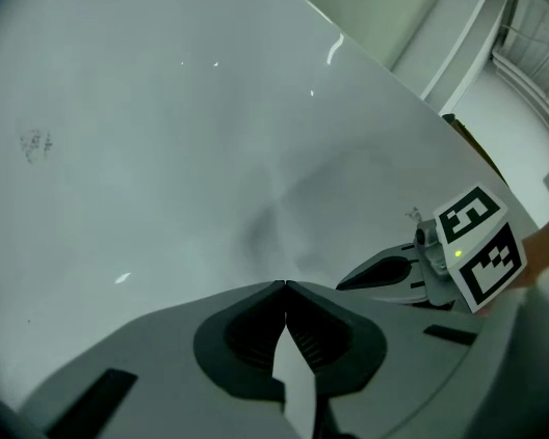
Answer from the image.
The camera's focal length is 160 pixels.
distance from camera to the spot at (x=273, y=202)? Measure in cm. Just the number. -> 29.7
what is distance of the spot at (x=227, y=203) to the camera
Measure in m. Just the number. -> 0.294
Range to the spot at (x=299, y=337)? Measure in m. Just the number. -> 0.093
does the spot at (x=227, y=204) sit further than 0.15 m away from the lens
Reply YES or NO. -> YES
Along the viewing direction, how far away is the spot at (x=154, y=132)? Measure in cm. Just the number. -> 25.0
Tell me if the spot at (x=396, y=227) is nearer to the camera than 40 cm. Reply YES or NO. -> YES
